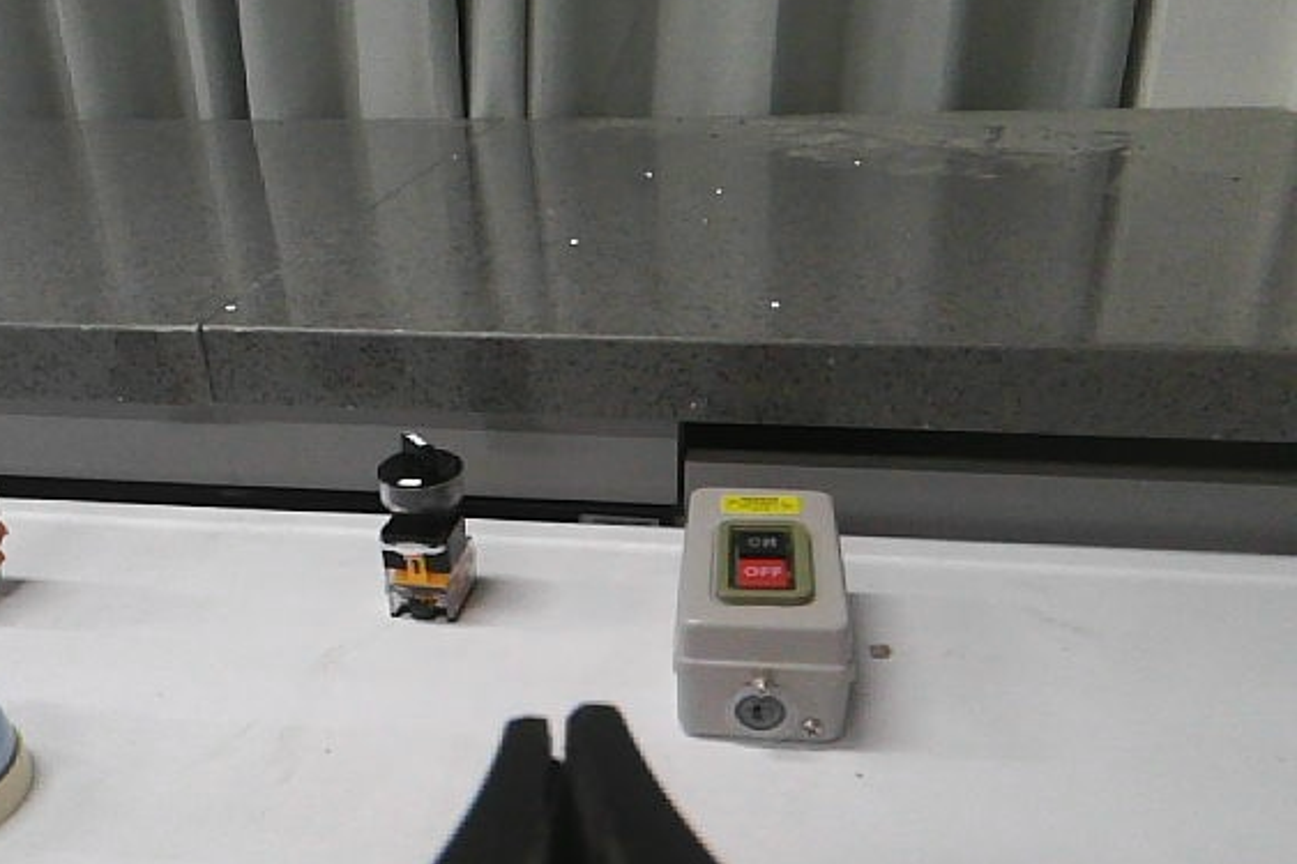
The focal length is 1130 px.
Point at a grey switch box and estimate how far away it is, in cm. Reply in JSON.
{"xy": [761, 641], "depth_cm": 37.3}
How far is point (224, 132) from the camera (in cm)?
103.0
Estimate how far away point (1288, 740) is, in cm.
38.6
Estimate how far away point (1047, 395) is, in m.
0.47
